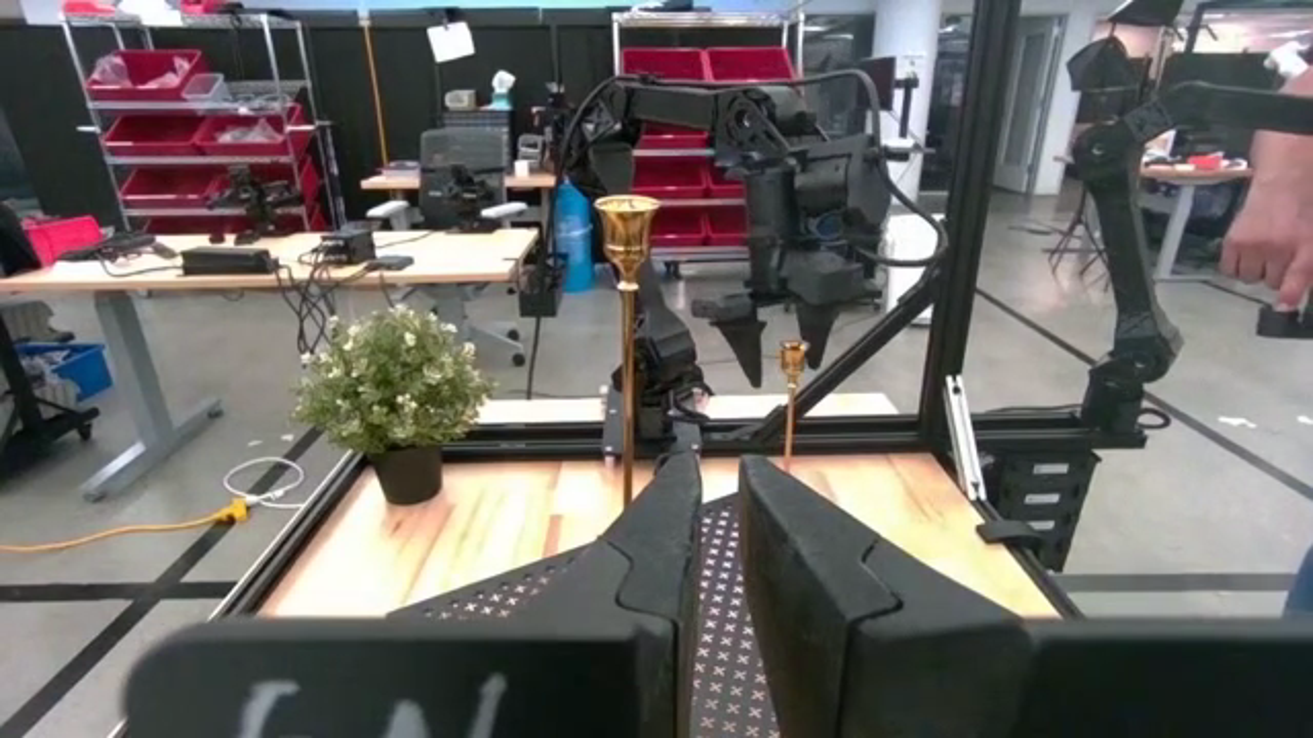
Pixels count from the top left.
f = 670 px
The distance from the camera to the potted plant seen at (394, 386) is 673 mm.
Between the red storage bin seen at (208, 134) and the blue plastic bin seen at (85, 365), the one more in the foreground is the blue plastic bin.
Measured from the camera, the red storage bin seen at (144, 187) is 4087 mm away.
